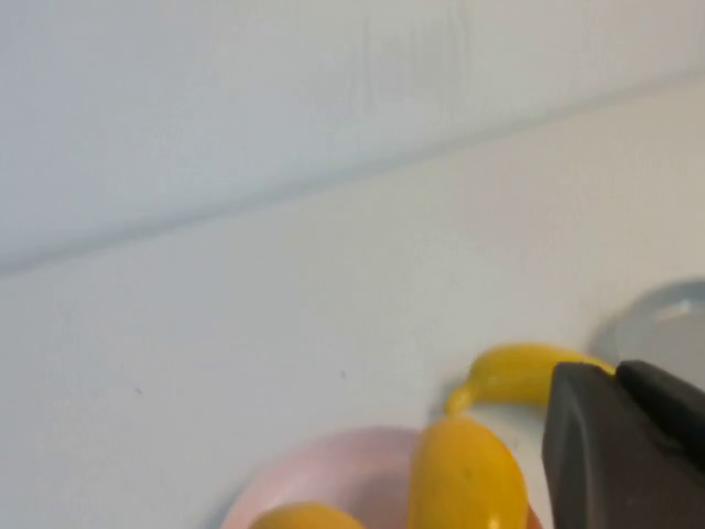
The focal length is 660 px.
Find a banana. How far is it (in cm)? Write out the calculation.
Pixel: (518, 373)
Edge pixels: (524, 343), (529, 404)
Size in pixels = √((529 − 524)² + (404 − 343)²) = 61 px
Actual size ≈ 4.3 cm
Distance = focal length × actual size / size in pixels = 660 × 4.3 / 61 = 46.5 cm
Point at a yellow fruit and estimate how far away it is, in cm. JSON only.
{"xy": [462, 474], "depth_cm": 33.2}
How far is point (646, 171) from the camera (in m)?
0.718
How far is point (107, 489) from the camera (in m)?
0.462
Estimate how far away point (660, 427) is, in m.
0.088
